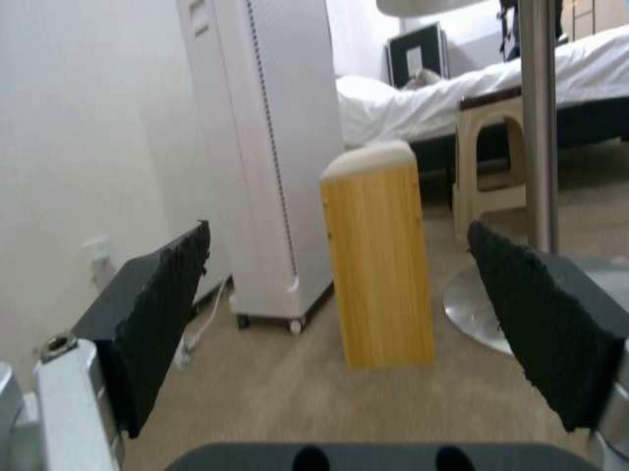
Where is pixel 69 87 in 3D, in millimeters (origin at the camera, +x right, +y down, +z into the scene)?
(-813, -364, 1042)

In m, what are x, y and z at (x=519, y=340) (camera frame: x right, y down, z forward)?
(0.063, 0.025, 0.097)

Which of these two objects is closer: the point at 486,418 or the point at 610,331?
the point at 610,331

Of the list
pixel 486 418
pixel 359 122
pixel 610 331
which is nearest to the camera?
pixel 610 331

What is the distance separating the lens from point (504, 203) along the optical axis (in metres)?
1.442

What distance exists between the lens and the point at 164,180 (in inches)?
52.74

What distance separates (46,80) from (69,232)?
362 mm

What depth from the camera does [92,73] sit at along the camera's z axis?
1110 mm

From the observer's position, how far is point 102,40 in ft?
3.748

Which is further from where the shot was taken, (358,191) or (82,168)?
(82,168)

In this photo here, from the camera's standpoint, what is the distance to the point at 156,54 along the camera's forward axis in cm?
134.0

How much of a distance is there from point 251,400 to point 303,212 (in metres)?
0.488

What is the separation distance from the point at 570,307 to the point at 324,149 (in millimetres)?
1228

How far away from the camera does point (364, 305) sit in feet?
2.709

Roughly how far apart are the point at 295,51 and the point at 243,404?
0.878 m

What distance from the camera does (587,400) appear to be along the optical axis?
0.074 meters

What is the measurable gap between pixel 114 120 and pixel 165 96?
0.256 m

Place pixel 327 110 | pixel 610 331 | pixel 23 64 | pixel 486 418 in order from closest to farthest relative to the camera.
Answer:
pixel 610 331, pixel 486 418, pixel 23 64, pixel 327 110

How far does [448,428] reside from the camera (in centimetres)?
63.3

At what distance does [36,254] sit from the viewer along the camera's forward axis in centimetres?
93.2

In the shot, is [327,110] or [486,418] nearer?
[486,418]

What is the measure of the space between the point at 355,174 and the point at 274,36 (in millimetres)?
495

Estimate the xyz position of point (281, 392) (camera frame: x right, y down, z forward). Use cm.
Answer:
(-9.0, 32.1, 85.2)
